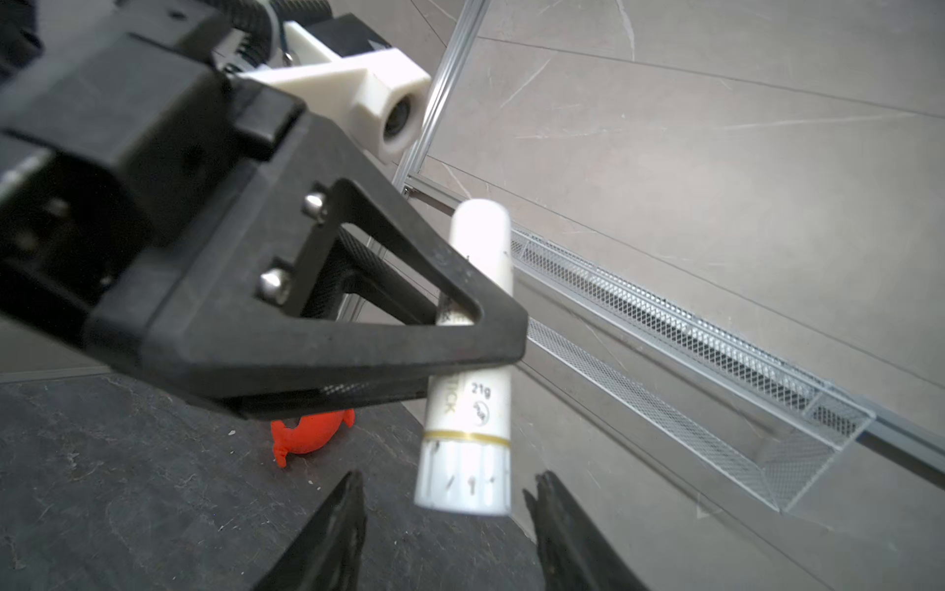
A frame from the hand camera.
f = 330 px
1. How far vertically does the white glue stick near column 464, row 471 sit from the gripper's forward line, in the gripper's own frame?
Up 0.014 m.
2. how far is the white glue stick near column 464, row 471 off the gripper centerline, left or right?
Right 0.004 m.
